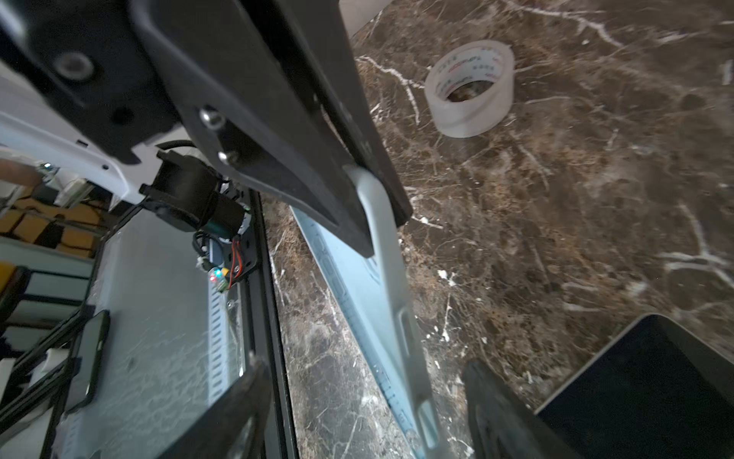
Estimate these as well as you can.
Compute the depth of the tape roll at 470,87 in camera coordinates. Answer in cm. Format: JSON
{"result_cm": 34}
how far the tape roll at 470,87 from the spot at 492,121
Answer in cm. Format: JSON
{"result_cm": 7}
Say the depth of the spot at 106,244. Answer in cm. Format: JSON
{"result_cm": 72}
